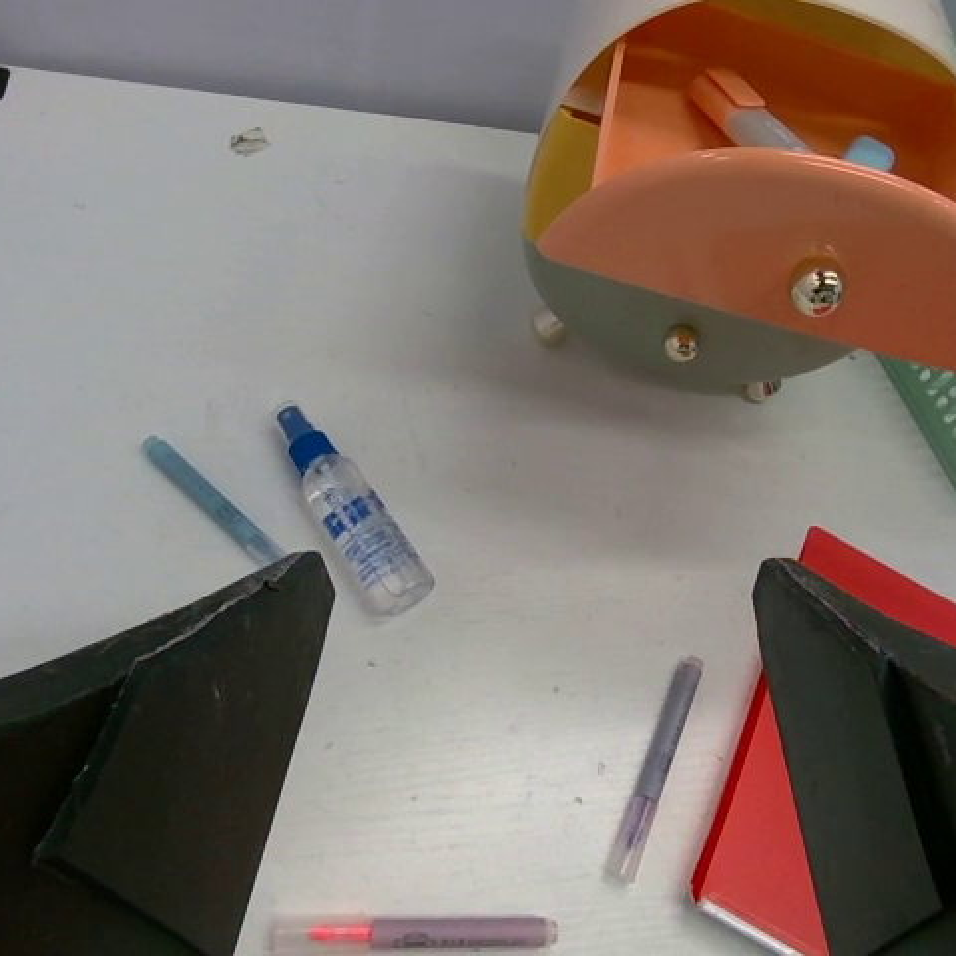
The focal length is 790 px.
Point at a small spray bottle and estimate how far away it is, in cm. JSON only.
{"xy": [359, 534], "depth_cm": 39.3}
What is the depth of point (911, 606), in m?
0.493
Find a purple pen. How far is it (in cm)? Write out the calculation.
Pixel: (656, 765)
Edge pixels: (617, 880), (691, 657)
Span in the image = sqrt((691 - 617)^2 + (880 - 657)^2) = 235 px
Physical span: about 11.8 cm
Depth = focal length * physical span / span in the image = 790 * 11.8 / 235 = 39.7 cm
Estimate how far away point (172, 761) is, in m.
0.094
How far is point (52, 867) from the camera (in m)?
0.073
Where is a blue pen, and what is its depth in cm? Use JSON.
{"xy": [210, 500], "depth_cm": 40.6}
